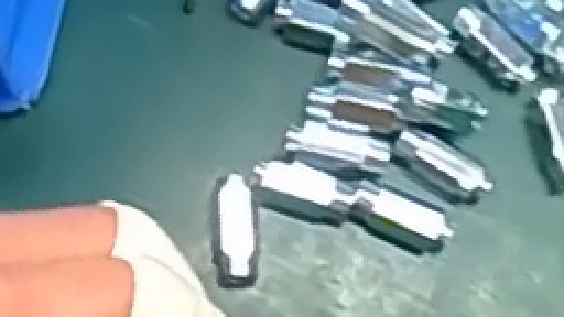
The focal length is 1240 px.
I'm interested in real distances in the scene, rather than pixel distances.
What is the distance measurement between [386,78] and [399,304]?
61mm

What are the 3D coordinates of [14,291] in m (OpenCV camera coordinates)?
(-0.053, 0.026, 0.247)

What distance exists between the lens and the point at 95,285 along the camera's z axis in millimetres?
255

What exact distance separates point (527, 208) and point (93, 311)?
0.459 feet

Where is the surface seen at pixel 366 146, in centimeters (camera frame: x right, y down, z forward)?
(2.3, -0.3, 33.2)

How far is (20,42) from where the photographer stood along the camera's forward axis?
33.2 centimetres

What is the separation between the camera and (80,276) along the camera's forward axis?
0.836 ft

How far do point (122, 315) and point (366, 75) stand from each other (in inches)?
4.50

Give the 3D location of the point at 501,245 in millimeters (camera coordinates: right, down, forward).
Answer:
(60, 24, 337)

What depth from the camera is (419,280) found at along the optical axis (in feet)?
1.095

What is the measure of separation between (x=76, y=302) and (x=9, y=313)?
0.014 meters

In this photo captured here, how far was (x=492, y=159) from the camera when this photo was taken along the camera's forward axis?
34.4 cm

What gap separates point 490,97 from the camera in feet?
1.138

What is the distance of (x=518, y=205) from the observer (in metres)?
0.341

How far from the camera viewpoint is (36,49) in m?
0.334

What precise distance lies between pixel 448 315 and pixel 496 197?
37mm

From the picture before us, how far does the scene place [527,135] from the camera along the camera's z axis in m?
0.345
